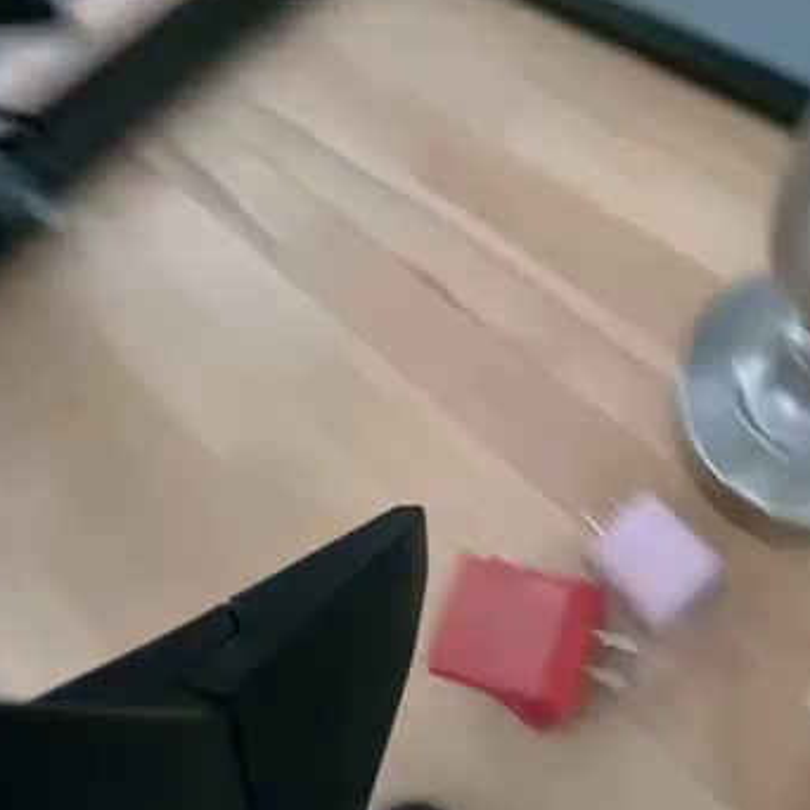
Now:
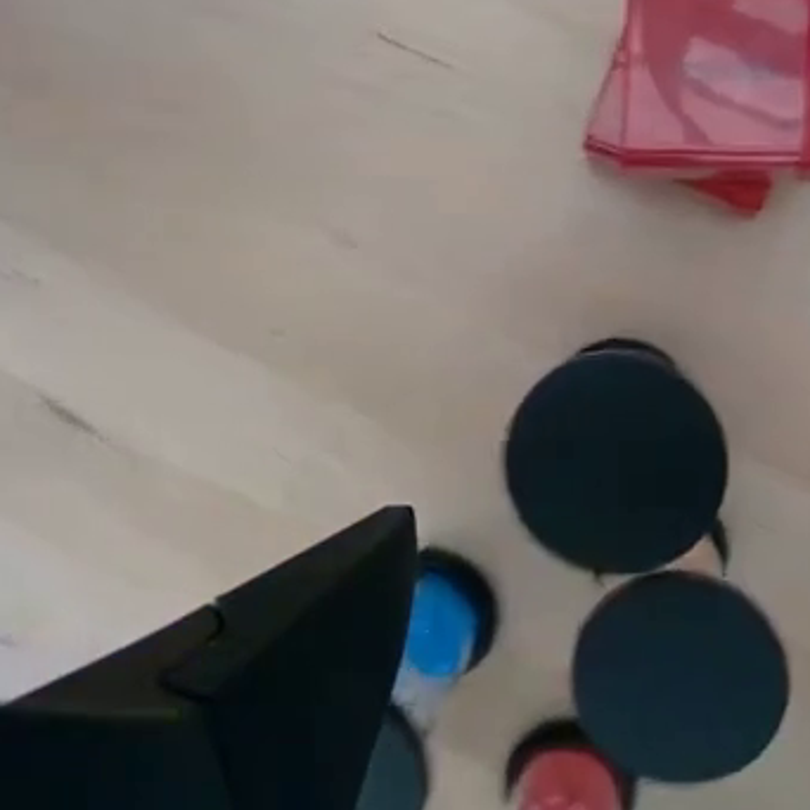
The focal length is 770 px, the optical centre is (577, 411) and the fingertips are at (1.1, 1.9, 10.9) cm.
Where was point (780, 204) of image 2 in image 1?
[574, 729]
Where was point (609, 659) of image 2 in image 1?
out of view
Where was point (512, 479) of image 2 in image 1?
out of view
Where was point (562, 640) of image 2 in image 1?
out of view
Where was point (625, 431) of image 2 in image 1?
out of view
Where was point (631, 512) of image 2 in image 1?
out of view
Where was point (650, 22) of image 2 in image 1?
[472, 587]
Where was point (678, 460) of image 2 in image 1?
out of view
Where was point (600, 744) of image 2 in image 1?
out of view
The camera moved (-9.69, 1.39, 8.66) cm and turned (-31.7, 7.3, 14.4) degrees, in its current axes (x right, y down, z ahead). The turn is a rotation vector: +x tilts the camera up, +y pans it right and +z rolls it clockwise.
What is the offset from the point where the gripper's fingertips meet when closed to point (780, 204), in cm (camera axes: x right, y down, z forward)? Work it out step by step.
Match in image 1: (574, 729)
Lens distortion: small
With the camera's turn undone = (574, 729) rotated by (31.7, -7.3, -14.4) degrees = (499, 293)
Parallax in x = 499 − 780 = -281 px
Pixels from centre = 499 − 577 = -78 px
Depth = (focal length × move right − pixels from centre × move ahead) / parallax = (770 × (-9.69) − (-78) × 8.66) / (-281) = (-7461.3 − (-675.48)) / (-281) = -6785.82 / (-281) = 24.1 cm
Right of the camera = (x − centre x) × depth / focal length = (780 − 577) × 24.1 / 770 = 6.4 cm
Down from the camera = (y − centre y) × depth / focal length = (204 − 411) × 24.1 / 770 = -6.5 cm
From the fingertips = (right, down, depth) − fingertips = (6.4, -6.5, 24.1) − (1.1, 1.9, 10.9) = (5.3, -8.4, 13.2) cm
If I closed now, would that point be between the fingertips? no
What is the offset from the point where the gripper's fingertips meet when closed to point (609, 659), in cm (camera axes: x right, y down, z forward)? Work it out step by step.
Match in image 1: out of view, so can't triangulate
Depth by eye ≈ 16.1 cm
Right of the camera = (x − centre x) × depth / focal length = (609 − 577) × 16.1 / 770 = 0.7 cm
Down from the camera = (y − centre y) × depth / focal length = (659 − 411) × 16.1 / 770 = 5.2 cm
From the fingertips = (right, down, depth) − fingertips = (0.7, 5.2, 16.1) − (1.1, 1.9, 10.9) = (-0.4, 3.3, 5.2) cm
If I closed now, would that point be between the fingertips? no
